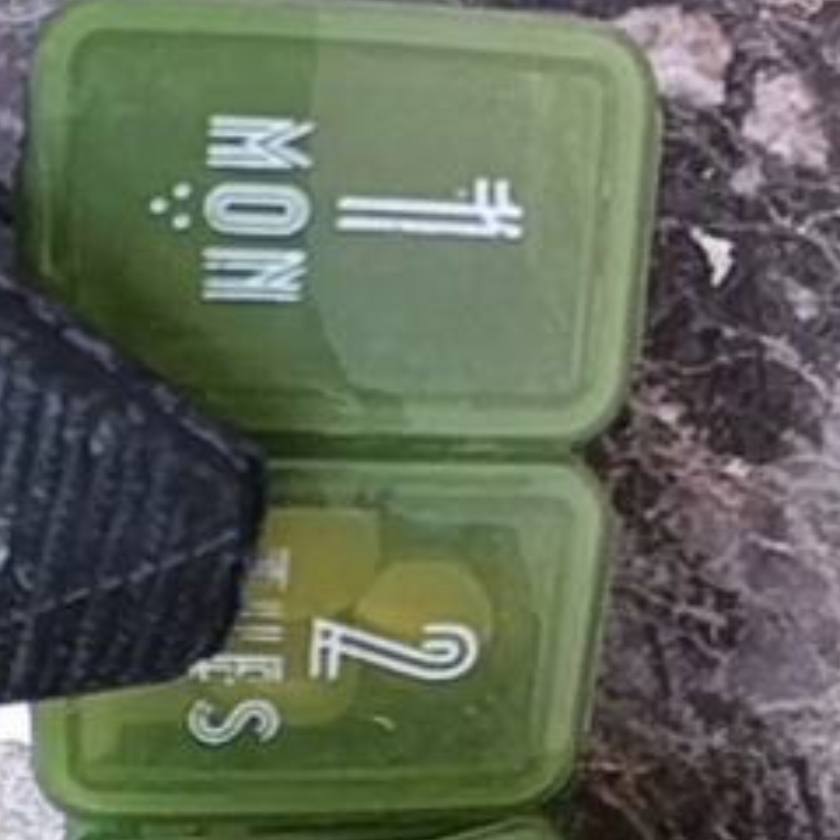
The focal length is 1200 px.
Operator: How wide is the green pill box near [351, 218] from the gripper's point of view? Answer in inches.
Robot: 1.1
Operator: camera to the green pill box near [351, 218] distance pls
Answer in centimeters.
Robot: 7.7
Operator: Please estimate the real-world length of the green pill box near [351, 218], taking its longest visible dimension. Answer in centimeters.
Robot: 4.1
